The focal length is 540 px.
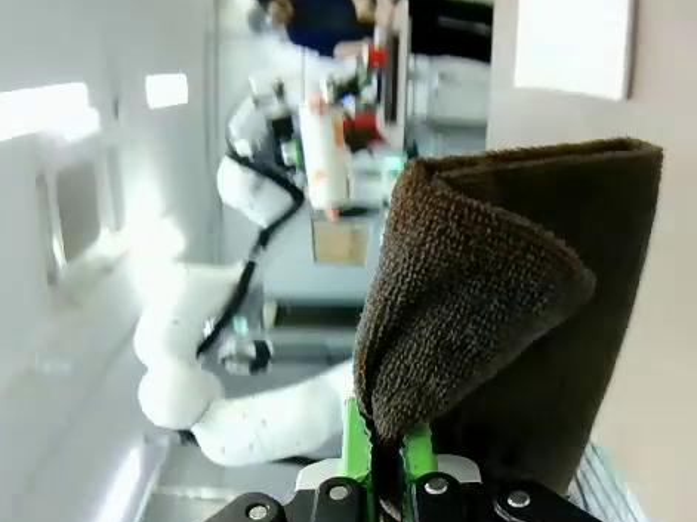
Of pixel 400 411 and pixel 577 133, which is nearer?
pixel 400 411

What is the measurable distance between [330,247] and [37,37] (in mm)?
2062

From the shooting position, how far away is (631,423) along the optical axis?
0.43 meters

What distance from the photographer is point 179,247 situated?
464.3 cm

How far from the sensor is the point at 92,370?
2900mm

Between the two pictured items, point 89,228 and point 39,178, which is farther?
point 89,228

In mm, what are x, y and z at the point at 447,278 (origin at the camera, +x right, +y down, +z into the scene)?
(20, 4, 107)

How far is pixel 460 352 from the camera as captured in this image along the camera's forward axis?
0.364ft

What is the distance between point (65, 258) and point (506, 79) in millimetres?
2582

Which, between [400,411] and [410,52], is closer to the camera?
[400,411]

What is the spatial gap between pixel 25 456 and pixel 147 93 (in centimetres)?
272.5

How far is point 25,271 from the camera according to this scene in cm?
225.6

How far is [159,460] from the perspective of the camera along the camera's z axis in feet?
11.65

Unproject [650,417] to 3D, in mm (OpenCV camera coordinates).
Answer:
(257, 134, 399)

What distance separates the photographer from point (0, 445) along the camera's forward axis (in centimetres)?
190.3

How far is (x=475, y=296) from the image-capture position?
0.349 feet

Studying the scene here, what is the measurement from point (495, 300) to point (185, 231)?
488.4 cm

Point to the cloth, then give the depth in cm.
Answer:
(515, 274), 10.3 cm
